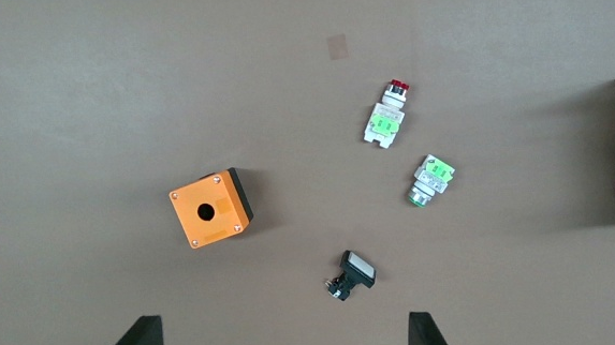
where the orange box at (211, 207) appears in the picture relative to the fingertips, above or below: Above
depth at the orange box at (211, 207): 51.9 cm
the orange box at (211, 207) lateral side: Left
